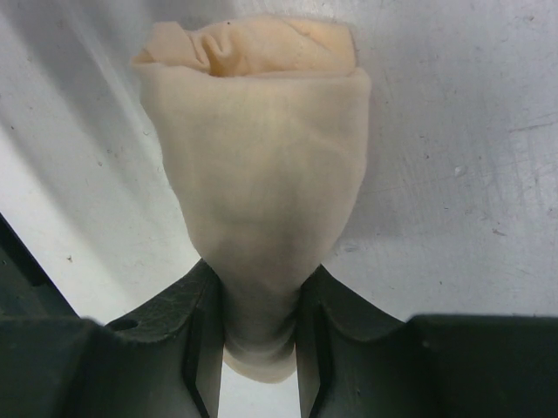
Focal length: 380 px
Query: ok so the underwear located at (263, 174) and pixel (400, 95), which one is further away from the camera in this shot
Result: Pixel (400, 95).
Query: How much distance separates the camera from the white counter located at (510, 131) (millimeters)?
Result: 107 millimeters.
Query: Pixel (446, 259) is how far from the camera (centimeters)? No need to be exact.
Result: 14 centimeters.
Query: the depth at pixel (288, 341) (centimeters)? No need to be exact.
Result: 12 centimeters.
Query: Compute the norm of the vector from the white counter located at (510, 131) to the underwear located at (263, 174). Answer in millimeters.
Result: 73 millimeters.
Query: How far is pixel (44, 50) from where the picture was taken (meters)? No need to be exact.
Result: 0.15 meters.
